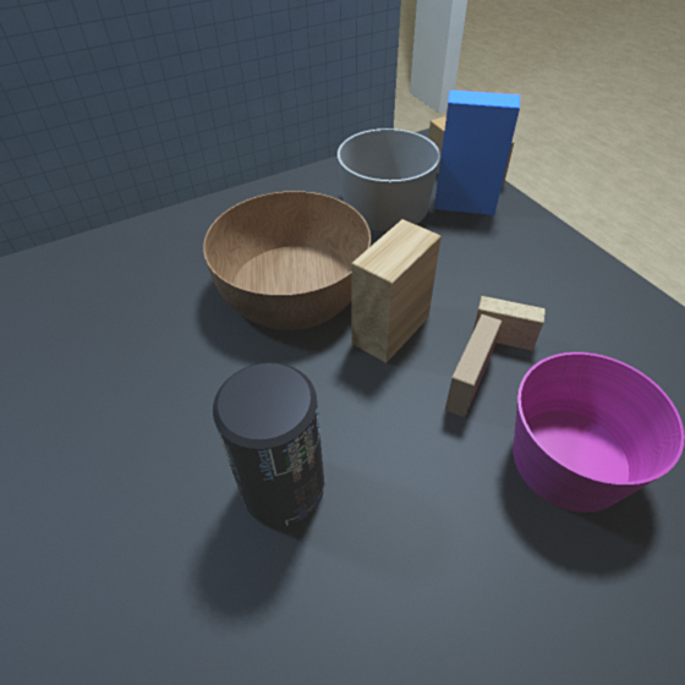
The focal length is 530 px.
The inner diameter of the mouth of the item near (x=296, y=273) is 16 cm.
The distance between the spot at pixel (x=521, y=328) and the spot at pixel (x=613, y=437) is 12 cm.
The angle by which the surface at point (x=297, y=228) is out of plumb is 21 deg.
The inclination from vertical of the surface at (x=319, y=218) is 11 deg.
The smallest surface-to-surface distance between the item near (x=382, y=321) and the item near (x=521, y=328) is 5 cm.
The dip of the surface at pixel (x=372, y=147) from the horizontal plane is 85 deg.
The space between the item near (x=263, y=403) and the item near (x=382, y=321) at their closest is 12 cm.
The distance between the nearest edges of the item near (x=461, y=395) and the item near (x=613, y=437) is 4 cm.
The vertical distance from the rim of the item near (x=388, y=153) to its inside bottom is 7 cm.
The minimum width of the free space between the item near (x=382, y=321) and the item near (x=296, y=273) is 2 cm.
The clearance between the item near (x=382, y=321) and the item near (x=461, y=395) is 6 cm.
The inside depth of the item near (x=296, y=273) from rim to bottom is 6 cm.
